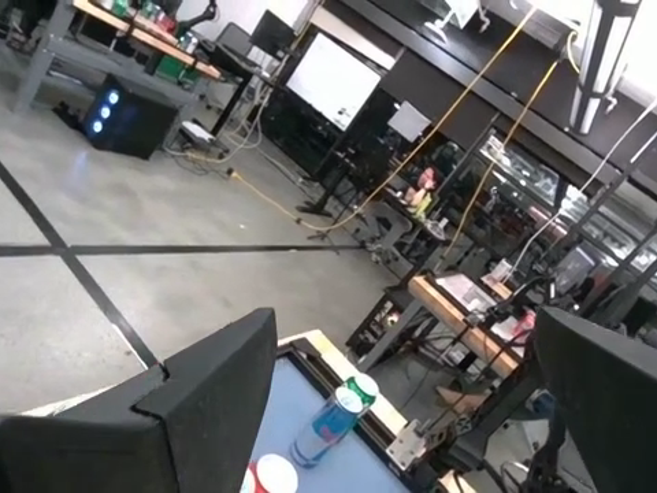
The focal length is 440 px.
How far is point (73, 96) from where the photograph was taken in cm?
330.1

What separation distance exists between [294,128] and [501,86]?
2.23m

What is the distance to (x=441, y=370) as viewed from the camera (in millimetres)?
3006

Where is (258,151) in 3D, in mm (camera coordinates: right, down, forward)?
(-841, -1152, 5466)

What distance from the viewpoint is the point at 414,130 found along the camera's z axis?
4.15 m

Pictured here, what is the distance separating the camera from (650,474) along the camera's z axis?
0.212ft

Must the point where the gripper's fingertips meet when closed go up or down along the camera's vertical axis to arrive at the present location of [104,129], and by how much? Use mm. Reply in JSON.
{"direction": "up", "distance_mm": 791}

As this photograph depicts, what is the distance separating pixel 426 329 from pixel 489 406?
2187 mm

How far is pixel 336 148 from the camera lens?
4.46 m

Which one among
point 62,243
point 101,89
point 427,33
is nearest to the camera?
point 62,243

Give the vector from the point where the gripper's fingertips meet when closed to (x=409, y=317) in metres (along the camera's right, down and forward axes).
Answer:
(0.374, 0.318, 1.991)

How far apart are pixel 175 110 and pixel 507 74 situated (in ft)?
9.44

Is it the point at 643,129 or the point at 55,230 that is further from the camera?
the point at 643,129

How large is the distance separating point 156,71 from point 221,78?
1.559 ft

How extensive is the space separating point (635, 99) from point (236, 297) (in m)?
3.75

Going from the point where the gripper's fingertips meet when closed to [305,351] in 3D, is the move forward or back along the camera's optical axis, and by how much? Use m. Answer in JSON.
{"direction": "forward", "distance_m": 0.878}

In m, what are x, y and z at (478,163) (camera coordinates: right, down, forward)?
(1.427, -0.787, 4.104)

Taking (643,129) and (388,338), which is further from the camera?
(643,129)

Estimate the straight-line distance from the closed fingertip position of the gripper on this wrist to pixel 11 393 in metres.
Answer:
1.73

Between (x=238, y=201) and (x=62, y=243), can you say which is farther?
(x=238, y=201)

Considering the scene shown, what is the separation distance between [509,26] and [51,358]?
424.5 centimetres

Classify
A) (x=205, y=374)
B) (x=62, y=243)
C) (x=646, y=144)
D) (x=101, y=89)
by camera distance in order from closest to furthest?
1. (x=205, y=374)
2. (x=62, y=243)
3. (x=101, y=89)
4. (x=646, y=144)

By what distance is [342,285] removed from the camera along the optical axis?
3.81 m

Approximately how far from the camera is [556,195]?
3.89 metres

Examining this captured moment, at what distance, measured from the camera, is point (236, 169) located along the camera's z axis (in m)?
4.55

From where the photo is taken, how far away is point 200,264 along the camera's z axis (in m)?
2.73

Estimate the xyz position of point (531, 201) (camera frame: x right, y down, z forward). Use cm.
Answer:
(189.1, -41.4, 396.6)
